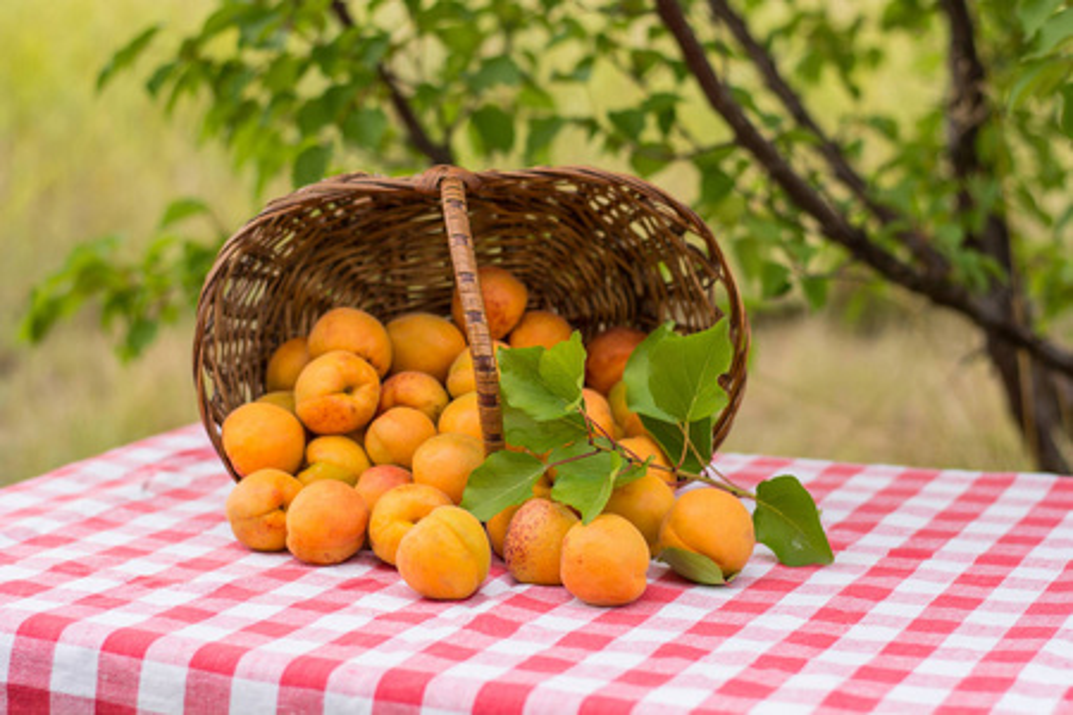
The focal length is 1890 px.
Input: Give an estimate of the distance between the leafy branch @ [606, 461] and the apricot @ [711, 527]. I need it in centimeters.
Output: 6.1
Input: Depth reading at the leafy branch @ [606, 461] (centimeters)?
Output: 93.2
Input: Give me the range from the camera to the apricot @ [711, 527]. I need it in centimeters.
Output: 91.6
